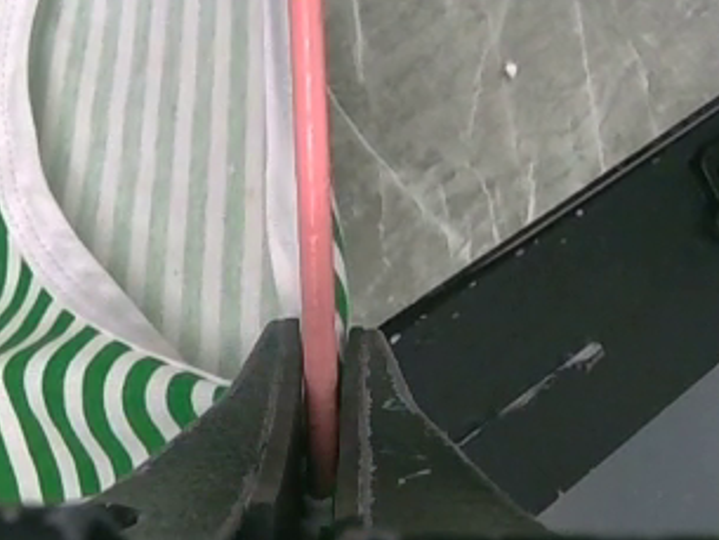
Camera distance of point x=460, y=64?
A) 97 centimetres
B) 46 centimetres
B
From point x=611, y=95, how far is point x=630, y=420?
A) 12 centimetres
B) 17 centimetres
B
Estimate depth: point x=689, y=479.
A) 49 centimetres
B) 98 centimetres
A
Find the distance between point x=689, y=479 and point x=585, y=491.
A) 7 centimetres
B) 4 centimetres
A
